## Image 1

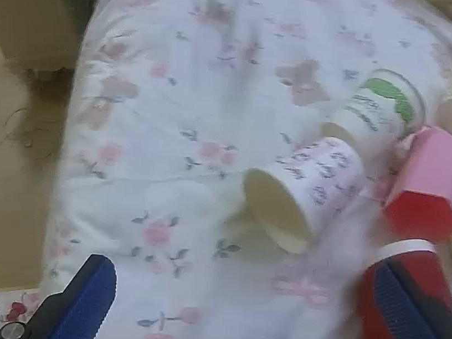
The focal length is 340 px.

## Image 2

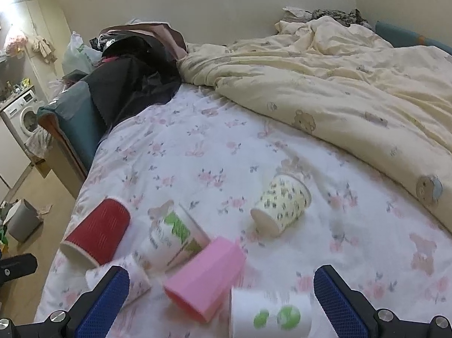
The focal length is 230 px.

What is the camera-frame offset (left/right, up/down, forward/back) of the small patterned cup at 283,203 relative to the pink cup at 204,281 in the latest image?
right: 10.0 cm, up: 8.5 cm, forward: 5.8 cm
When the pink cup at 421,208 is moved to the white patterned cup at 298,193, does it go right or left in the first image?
left
